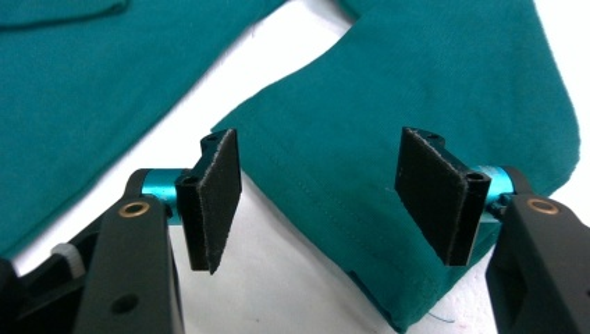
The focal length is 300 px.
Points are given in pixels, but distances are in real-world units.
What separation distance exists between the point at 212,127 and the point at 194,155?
0.049 ft

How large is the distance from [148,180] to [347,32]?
0.12m

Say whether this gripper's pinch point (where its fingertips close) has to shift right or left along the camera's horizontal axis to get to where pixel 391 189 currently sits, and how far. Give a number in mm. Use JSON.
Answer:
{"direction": "right", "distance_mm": 28}

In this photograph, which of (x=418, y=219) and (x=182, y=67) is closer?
(x=418, y=219)

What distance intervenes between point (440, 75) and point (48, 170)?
16.9cm

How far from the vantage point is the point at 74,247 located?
62 mm

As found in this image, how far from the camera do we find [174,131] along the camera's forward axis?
0.13 metres

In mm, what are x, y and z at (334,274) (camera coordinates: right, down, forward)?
(14, 37, 104)

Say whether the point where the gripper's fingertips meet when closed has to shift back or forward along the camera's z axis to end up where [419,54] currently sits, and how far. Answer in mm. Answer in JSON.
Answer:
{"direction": "forward", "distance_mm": 27}

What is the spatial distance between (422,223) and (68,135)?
0.14 m

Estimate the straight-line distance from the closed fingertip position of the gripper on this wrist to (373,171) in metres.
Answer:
0.02

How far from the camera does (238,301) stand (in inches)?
3.93

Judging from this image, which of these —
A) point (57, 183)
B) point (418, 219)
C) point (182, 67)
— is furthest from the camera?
point (182, 67)

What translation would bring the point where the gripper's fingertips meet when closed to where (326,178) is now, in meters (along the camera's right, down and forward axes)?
(0.003, -0.002, 0.006)

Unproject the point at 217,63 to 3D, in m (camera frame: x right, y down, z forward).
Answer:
(-0.038, -0.051, 0.148)

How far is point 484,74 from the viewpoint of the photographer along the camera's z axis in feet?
0.44

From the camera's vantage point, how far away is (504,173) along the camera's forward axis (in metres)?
0.08

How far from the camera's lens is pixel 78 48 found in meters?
0.15

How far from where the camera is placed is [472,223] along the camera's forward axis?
0.07 meters

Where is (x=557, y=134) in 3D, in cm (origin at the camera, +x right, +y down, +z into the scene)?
(10.3, -1.3, 11.8)

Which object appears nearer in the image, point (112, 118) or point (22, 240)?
point (22, 240)

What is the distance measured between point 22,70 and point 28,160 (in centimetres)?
5.1

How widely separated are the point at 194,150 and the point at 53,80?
77 millimetres

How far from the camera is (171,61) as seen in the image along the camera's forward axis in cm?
14.5

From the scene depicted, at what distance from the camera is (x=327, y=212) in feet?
0.37

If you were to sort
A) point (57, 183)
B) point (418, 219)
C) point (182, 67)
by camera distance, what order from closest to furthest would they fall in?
point (418, 219)
point (57, 183)
point (182, 67)
